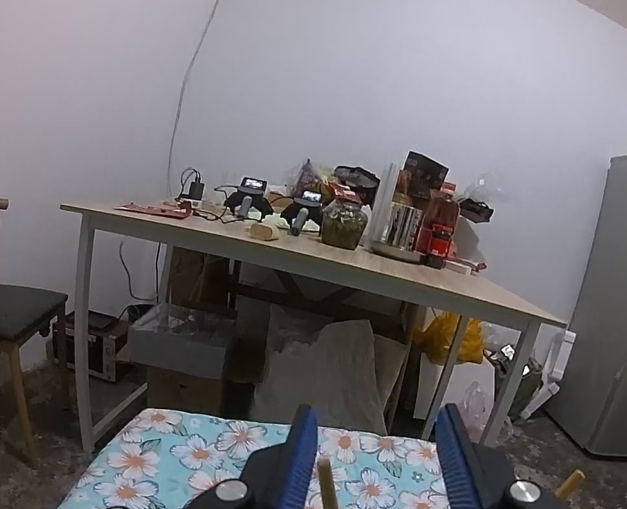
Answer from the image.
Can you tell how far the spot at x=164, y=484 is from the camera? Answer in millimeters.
364
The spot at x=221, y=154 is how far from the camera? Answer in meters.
2.173
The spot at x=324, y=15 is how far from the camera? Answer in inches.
80.4
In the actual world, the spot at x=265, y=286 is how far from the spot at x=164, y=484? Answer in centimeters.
148.0
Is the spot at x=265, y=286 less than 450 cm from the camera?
Yes
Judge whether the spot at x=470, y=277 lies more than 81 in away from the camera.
No
